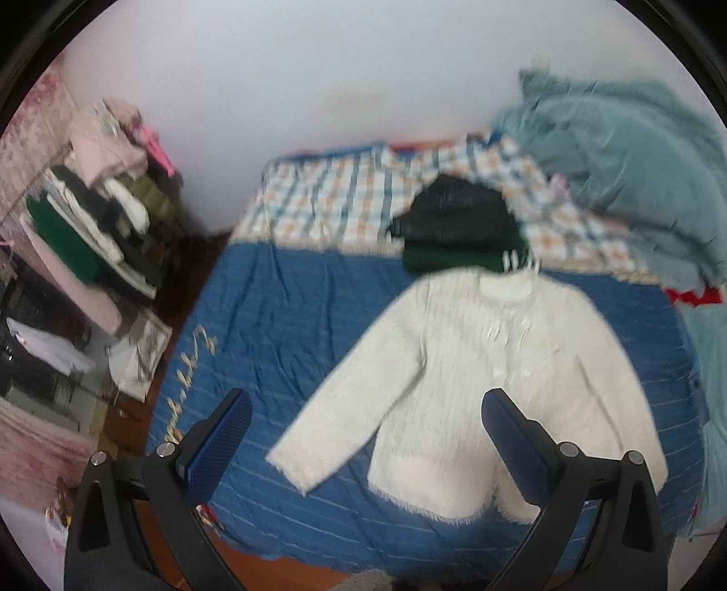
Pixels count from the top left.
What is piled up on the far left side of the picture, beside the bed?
It is a pile of clothes in several colours.
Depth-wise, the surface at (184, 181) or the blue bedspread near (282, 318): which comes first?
blue bedspread near (282, 318)
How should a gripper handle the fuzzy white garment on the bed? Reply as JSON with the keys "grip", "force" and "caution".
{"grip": "pinch a fold of the fabric at the shoulders", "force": "gentle", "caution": "avoid snagging the fuzzy fibres or picking up the bedding underneath"}
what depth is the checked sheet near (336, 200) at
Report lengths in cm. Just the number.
87.4
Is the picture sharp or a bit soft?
A bit soft
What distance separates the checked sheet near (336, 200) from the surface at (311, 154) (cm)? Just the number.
43.4
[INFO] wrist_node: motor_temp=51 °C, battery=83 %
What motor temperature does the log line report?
The log line reports a motor temperature of 51 °C.
